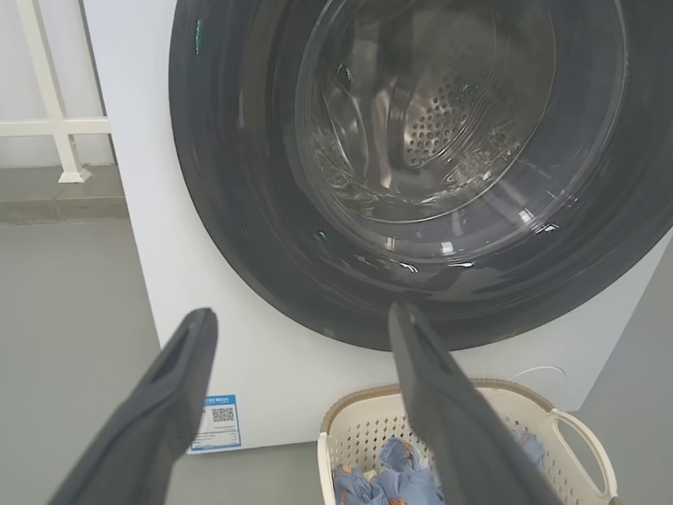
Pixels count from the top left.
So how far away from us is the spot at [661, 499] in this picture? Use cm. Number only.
56
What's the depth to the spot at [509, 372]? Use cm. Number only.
59
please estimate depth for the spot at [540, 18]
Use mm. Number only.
364
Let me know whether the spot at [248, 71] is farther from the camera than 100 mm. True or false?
True.
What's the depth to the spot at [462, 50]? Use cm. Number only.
38
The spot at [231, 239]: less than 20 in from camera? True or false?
True.
